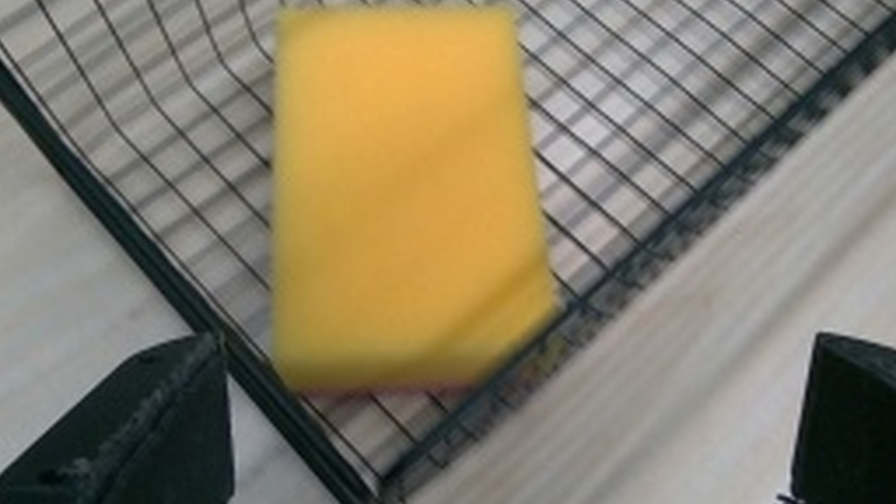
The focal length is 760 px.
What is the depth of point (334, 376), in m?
0.181
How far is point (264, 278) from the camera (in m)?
0.220
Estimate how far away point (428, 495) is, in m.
0.201
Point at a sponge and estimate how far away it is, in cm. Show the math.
Pixel: (407, 194)
Edges: (274, 203), (537, 192)
Size in the image = √((537 - 274)² + (203 - 192)²) = 263 px
True size ≈ 6.7 cm
Distance from the camera = focal length × true size / size in the image = 760 × 6.7 / 263 = 19.4 cm
